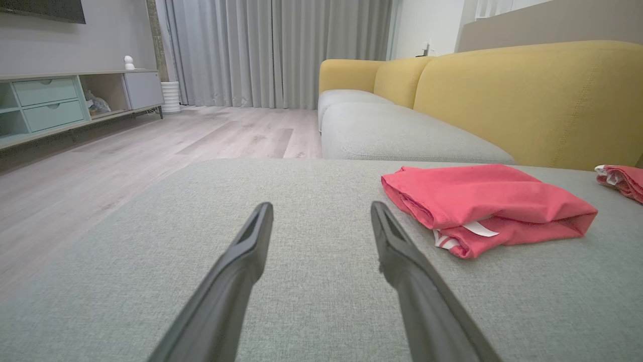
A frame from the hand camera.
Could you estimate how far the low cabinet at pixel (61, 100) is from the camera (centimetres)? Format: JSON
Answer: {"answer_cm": 150.7}
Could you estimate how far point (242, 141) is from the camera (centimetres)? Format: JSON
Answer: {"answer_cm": 197.0}
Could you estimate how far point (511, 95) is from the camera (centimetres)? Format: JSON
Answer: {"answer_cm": 80.0}
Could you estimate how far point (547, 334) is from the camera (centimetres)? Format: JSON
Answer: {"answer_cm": 18.1}
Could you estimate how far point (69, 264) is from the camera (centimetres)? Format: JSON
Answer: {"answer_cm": 23.7}
